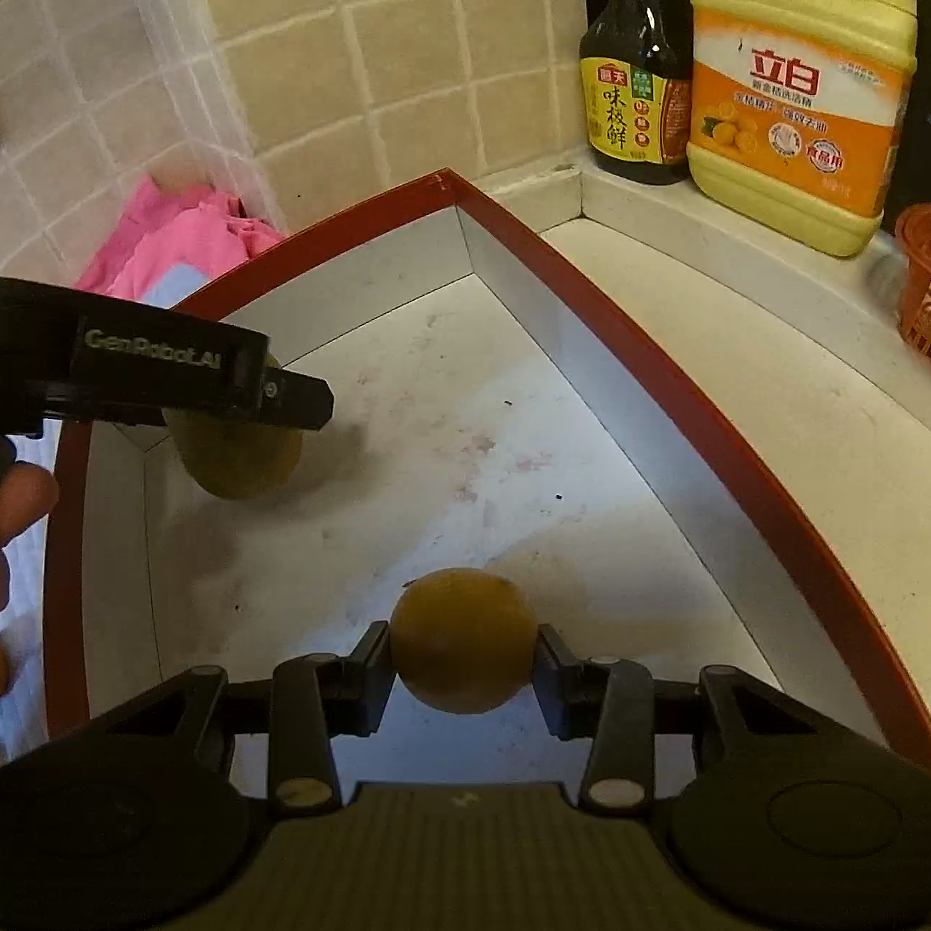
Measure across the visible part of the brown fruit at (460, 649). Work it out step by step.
Real span ≈ 3.5 cm
Opposite edges: (451, 712), (472, 569)
Span in pixels = √((472 - 451)² + (712 - 569)²) = 145 px
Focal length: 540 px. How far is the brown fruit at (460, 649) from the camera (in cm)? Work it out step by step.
Distance = focal length × real span / span in pixels = 540 × 3.5 / 145 = 13.0 cm
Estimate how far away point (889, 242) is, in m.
0.278
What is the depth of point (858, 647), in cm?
9.9
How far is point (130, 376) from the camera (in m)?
0.088
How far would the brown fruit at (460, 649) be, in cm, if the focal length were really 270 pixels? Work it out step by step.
Distance = focal length × real span / span in pixels = 270 × 3.5 / 145 = 6.5 cm
